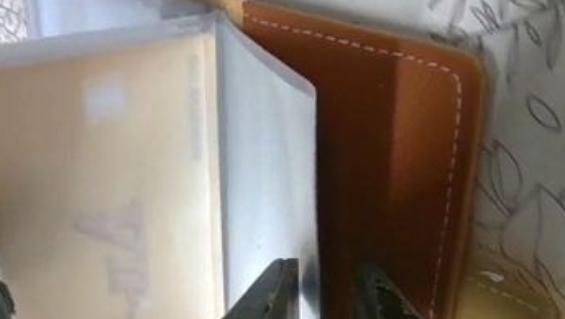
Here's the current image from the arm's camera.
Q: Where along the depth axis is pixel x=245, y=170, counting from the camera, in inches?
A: 6.5 inches
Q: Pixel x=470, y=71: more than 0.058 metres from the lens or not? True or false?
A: true
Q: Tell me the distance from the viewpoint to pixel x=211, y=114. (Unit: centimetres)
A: 16.8 centimetres
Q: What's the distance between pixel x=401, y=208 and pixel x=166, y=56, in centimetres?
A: 5.9 centimetres
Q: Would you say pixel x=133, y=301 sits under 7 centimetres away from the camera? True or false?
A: false
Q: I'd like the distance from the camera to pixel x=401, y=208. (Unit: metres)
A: 0.142 metres
